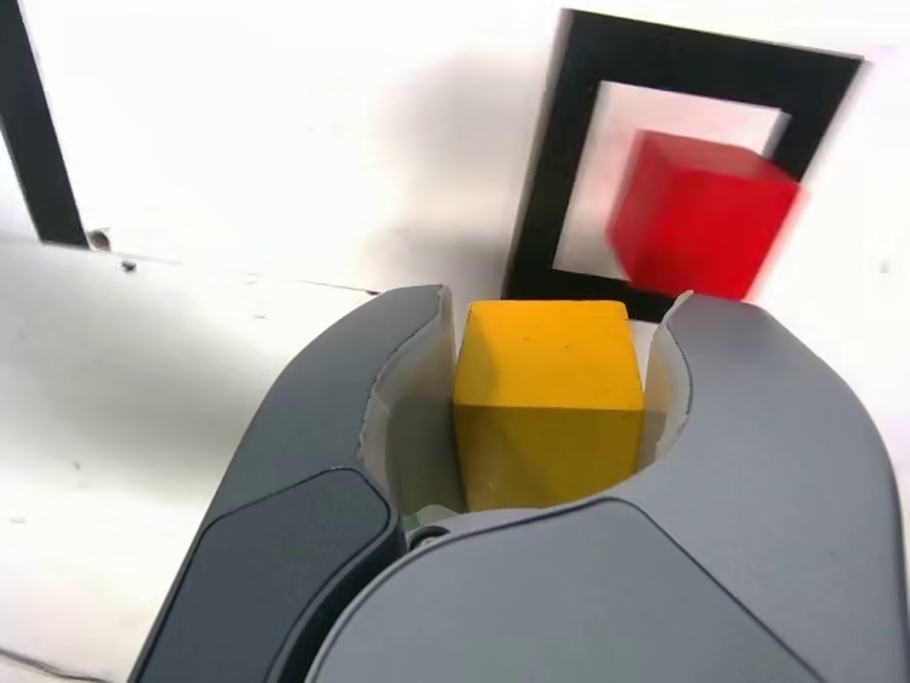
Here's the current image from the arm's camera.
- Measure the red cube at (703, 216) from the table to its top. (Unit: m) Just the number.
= 0.041
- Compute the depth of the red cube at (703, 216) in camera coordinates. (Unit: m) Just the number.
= 0.164
